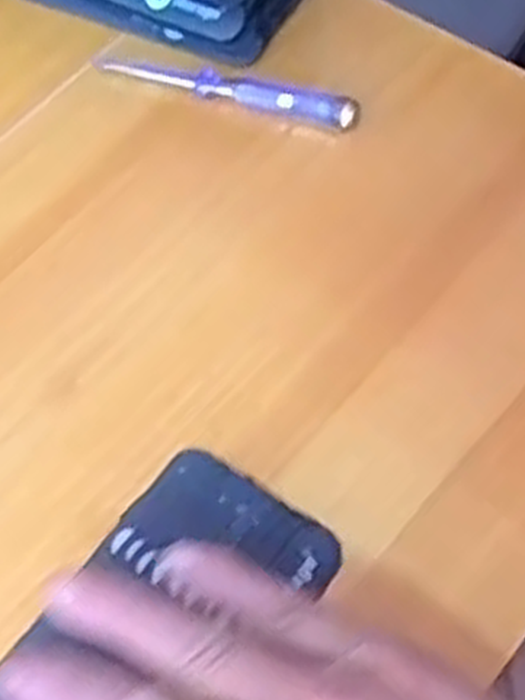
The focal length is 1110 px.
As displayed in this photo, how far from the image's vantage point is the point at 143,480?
1.307 feet

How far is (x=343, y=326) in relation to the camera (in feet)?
1.427

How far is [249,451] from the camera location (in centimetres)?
40.4

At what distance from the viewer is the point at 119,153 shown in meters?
0.477

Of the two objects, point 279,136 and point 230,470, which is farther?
point 279,136

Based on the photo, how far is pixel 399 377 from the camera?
43.0 cm

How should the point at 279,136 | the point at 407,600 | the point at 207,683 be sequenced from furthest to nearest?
the point at 279,136 > the point at 407,600 > the point at 207,683

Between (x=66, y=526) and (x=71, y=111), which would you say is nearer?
(x=66, y=526)

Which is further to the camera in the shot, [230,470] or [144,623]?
[230,470]

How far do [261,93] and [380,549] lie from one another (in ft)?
0.689

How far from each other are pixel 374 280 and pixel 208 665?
19.3 centimetres

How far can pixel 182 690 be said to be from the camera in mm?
298

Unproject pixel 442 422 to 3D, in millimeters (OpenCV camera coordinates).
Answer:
(67, 27, 419)

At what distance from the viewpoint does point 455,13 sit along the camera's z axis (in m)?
1.413

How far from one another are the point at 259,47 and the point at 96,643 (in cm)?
29.5

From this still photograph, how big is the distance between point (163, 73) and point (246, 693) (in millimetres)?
299

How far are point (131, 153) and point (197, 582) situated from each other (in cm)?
22.1

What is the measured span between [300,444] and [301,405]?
0.054 feet

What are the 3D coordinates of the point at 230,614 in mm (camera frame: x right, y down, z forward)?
(-9, 75, 313)

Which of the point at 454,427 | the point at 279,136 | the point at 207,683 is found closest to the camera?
the point at 207,683

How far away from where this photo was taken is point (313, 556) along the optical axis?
1.244 feet

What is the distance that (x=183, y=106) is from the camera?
488 millimetres

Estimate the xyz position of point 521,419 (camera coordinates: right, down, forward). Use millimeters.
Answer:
(96, 26, 419)
